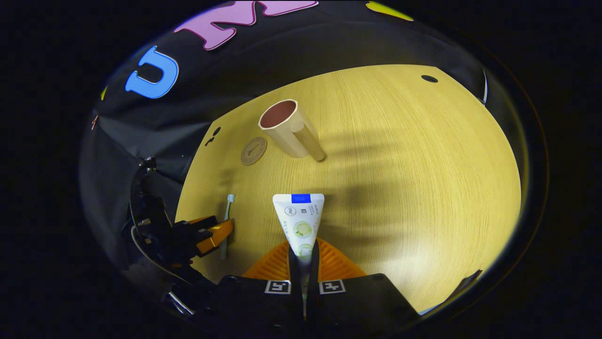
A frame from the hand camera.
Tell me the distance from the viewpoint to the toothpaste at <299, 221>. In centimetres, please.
approx. 11.2 cm
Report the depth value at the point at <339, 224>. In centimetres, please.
approx. 20.6 cm
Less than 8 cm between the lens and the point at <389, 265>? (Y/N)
N
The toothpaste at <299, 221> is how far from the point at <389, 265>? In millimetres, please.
approx. 158 mm
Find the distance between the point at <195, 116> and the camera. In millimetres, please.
approx. 598 mm
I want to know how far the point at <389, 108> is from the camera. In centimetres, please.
approx. 25.0 cm
